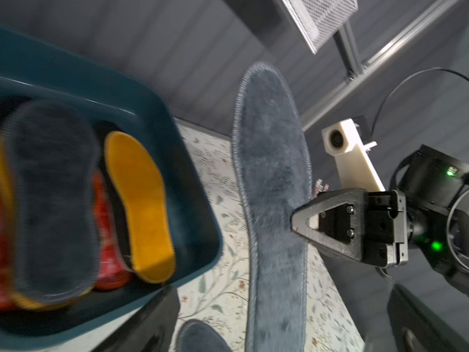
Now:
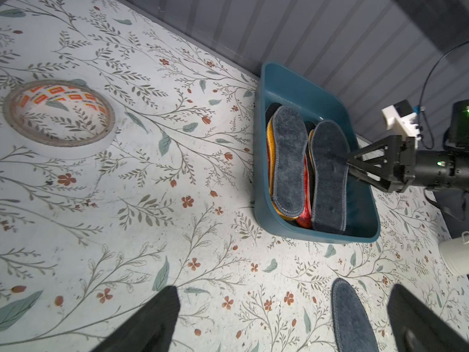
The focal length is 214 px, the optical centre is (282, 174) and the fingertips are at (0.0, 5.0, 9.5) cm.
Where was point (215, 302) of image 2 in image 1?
out of view
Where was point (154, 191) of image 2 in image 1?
out of view
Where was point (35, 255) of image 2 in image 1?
out of view
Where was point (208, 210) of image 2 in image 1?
out of view
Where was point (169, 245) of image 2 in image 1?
out of view
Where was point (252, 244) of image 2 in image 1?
out of view
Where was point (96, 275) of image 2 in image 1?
out of view
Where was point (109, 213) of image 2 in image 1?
out of view
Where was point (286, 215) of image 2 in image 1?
[57, 302]
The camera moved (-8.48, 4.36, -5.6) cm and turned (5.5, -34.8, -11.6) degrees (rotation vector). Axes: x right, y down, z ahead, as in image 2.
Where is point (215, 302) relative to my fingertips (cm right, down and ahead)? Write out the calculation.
Match in image 1: out of view, so can't triangulate
Estimated depth ≈ 26.0 cm
Right of the camera ≈ -8.1 cm
Down from the camera ≈ 14.5 cm
From the fingertips = (right, down, depth) − fingertips = (-8.1, 14.5, 26.0) − (0.0, 5.0, 9.5) = (-8.1, 9.5, 16.5) cm
Would the fingertips close on that exact spot? no
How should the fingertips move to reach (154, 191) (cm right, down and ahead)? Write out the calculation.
Match in image 1: out of view, so can't triangulate
Estimated depth ≈ 27.9 cm
Right of the camera ≈ -16.8 cm
Down from the camera ≈ 2.1 cm
From the fingertips = (right, down, depth) − fingertips = (-16.8, 2.1, 27.9) − (0.0, 5.0, 9.5) = (-16.8, -2.9, 18.4) cm
Would the fingertips close on that exact spot? no
